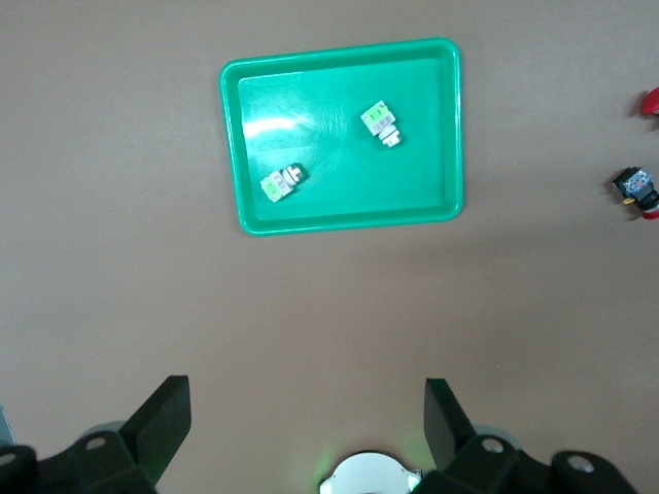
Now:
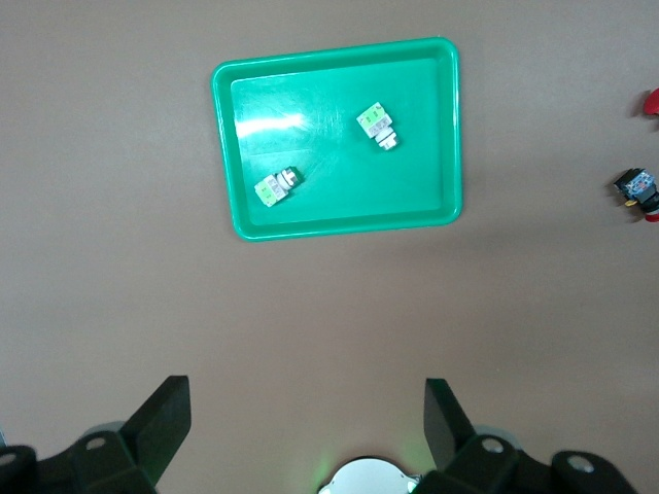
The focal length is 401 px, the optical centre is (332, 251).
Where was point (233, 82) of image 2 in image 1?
[240, 80]
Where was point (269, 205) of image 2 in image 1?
[274, 200]
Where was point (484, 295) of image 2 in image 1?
[484, 291]
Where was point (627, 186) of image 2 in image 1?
[625, 184]
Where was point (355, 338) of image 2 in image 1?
[357, 332]
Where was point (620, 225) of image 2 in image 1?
[618, 223]
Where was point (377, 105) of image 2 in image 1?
[381, 103]
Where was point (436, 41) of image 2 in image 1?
[438, 42]
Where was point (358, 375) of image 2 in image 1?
[360, 369]
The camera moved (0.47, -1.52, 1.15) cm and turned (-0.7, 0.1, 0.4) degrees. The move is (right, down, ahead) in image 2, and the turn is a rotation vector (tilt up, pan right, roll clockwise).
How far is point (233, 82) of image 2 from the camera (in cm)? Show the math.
Same point in image 1: (240, 80)
Lens distortion: small
Corrected for the turn = (240, 80) rotated by (0.7, -0.1, -0.4) degrees = (238, 75)
Parallax in y = 75 - 82 = -7 px, too small to triangulate
Estimated depth ≈ 56.5 cm
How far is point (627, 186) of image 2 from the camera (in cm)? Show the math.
Same point in image 1: (625, 184)
Lens distortion: small
Corrected for the turn = (625, 184) rotated by (0.7, -0.1, -0.4) degrees = (624, 177)
Parallax in y = 177 - 186 = -9 px, too small to triangulate
Estimated depth ≈ 56.3 cm
